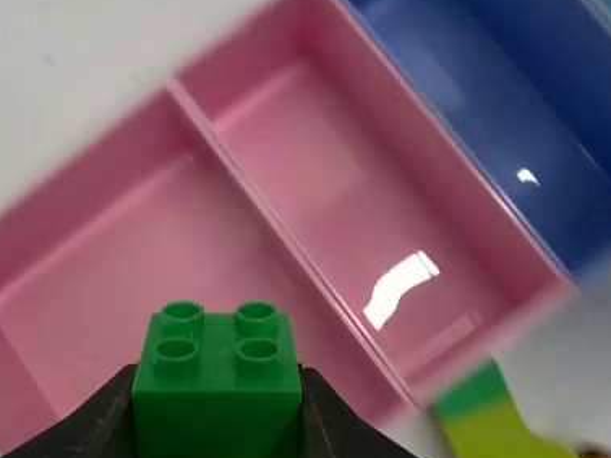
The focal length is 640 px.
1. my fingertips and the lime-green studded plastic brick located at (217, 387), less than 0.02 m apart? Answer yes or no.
no
